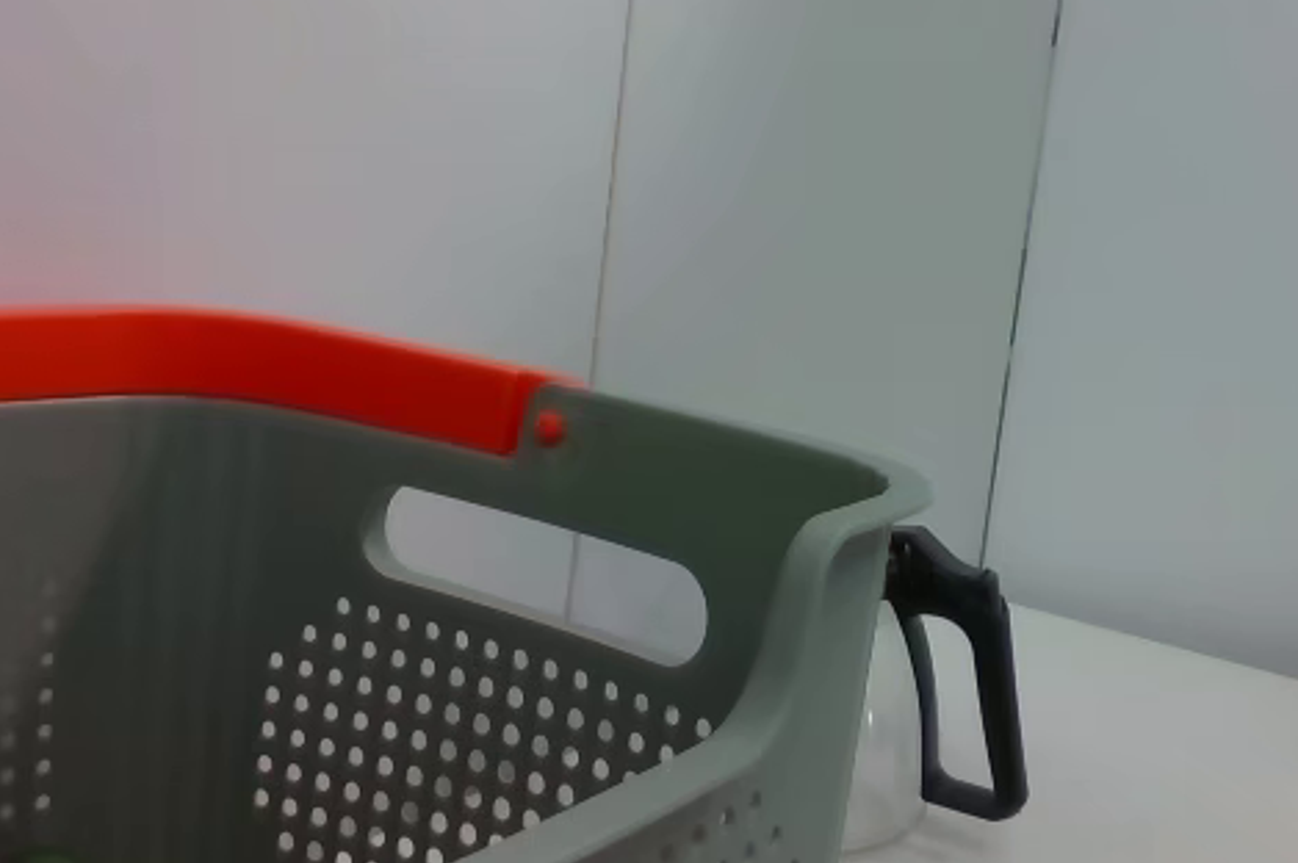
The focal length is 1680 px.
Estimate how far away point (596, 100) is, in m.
0.649
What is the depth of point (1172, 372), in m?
0.967
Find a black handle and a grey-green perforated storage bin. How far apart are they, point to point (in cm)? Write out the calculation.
Black handle: at (931, 585), depth ≈ 61.4 cm
Grey-green perforated storage bin: at (327, 773), depth ≈ 46.5 cm
Difference across the image ≈ 18.1 cm
Depth difference = 61.4 - 46.5 = 14.9 cm
Distance = √(difference across the image² + depth difference²) = √(18.1² + 14.9²) = 23.4 cm
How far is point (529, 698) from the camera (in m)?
0.437
